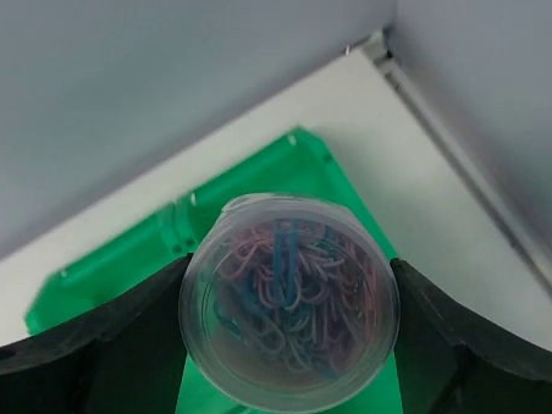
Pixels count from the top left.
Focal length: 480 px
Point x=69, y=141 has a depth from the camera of 0.366 meters.
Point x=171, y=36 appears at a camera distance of 0.328 meters.
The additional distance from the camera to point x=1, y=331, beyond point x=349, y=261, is 0.300 meters.
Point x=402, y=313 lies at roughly 0.123 meters from the camera.
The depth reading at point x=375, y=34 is 0.454 meters.
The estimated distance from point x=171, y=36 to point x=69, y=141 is 0.113 meters.
